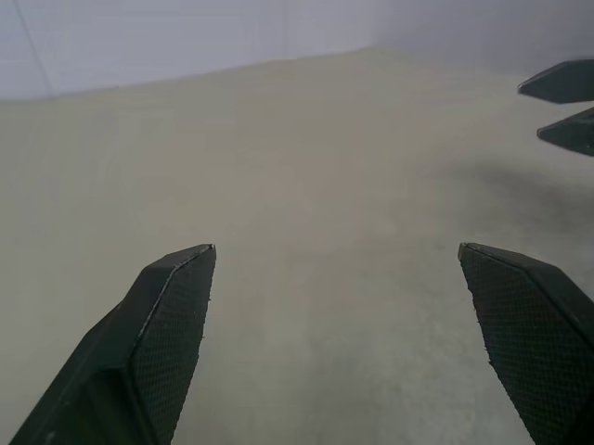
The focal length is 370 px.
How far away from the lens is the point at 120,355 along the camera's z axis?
0.188 ft

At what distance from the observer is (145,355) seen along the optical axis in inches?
2.43

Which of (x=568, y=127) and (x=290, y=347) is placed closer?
(x=290, y=347)

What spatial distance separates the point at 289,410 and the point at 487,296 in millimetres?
95

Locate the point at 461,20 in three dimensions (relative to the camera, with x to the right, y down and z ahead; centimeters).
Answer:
(41.6, -51.4, 90.0)

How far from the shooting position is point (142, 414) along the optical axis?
6.1 cm

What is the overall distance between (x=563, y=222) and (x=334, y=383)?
0.204 m

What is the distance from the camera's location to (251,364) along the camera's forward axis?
15.9 cm

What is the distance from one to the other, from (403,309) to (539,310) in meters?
0.126

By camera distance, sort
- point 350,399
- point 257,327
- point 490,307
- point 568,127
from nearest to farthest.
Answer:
point 490,307, point 350,399, point 257,327, point 568,127

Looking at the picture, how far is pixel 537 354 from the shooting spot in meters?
0.069

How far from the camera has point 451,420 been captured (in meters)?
0.145

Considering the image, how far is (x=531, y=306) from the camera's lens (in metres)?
0.071

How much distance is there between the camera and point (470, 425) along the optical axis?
0.471ft

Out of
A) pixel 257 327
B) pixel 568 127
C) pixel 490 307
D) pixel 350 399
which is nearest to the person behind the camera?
pixel 490 307

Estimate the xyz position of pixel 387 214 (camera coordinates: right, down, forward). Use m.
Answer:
(0.064, -0.007, 0.255)

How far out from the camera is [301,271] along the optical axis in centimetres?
20.9

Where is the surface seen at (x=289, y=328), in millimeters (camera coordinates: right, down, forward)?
(-3, 51, 177)

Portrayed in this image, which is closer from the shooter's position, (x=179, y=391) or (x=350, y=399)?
(x=179, y=391)

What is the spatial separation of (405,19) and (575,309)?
1005mm

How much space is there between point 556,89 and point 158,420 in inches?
11.63

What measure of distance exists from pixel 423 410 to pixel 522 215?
17.3 cm

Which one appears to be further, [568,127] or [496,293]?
[568,127]
